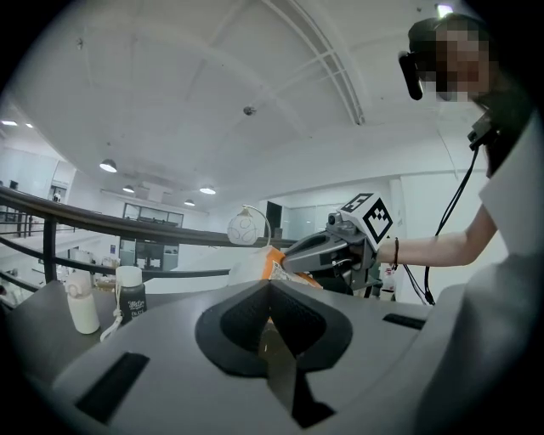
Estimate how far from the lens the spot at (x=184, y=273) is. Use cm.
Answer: 55.5
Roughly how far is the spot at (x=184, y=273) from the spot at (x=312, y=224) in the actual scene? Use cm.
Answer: 419.9
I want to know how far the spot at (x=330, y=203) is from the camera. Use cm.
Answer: 392.9
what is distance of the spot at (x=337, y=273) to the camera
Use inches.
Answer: 7.9
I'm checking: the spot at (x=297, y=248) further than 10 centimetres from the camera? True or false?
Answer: true
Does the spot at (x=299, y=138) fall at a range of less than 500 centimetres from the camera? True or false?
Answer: true
